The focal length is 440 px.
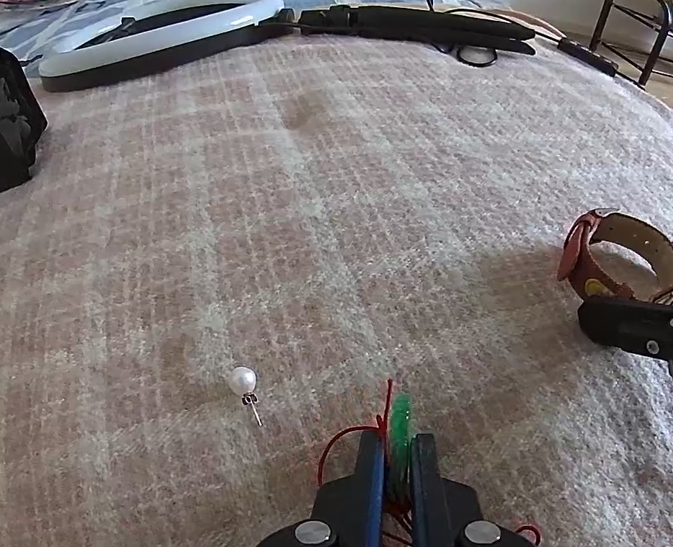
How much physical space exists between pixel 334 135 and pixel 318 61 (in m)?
0.12

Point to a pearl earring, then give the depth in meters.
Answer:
[243,380], 0.132 meters

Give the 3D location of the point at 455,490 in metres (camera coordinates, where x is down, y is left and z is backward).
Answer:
(0.048, -0.026, -0.088)

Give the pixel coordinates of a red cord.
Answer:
(327, 447)

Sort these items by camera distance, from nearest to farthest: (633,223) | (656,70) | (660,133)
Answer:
(633,223), (660,133), (656,70)

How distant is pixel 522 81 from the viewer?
31.4 centimetres

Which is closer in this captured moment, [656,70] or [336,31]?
[336,31]

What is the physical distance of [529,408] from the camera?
0.429 ft

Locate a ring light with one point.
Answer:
[161,33]

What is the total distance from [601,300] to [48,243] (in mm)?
241

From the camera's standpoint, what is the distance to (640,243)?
0.17m

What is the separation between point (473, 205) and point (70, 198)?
20.5 cm

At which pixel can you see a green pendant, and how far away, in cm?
(399, 419), 12.5 cm

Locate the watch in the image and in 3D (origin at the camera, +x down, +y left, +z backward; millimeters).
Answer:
(620, 257), at (-11, -132, -179)

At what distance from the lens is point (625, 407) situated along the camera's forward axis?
13.0cm

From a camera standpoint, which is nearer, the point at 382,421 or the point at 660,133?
the point at 382,421

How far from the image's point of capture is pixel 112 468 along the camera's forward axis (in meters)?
0.12

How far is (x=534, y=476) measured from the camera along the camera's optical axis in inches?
4.56

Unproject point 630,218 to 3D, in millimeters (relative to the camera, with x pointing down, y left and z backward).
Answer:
(-29, -130, -167)

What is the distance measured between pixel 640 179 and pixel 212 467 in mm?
280

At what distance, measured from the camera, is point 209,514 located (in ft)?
0.36

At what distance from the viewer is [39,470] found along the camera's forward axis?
0.11m
